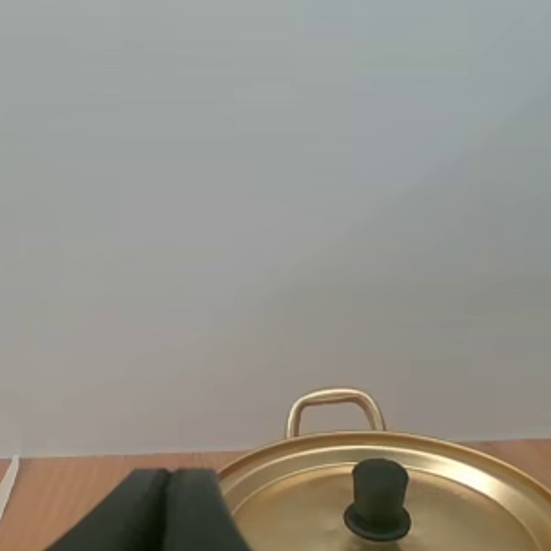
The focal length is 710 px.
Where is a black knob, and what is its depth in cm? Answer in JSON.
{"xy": [377, 519], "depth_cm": 29.0}
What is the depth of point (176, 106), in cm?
43.1
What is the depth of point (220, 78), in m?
0.426
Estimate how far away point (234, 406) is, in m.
0.504
